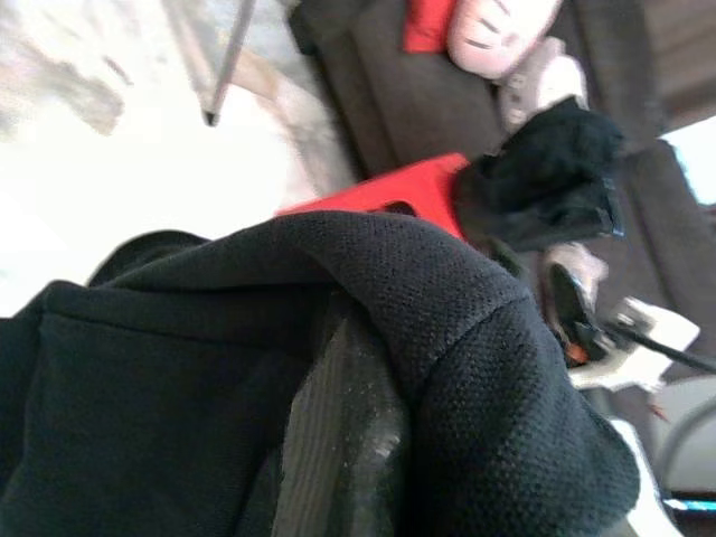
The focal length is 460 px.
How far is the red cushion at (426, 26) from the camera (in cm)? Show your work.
True size: about 10.6 cm
Endpoints: (405, 26), (449, 26)
Size in pixels = 449 - 405 = 44 px
Depth = focal length * true size / size in pixels = 460 * 10.6 / 44 = 110.8 cm
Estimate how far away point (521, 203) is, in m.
0.84
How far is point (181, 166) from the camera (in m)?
0.94
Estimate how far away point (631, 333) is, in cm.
27.4
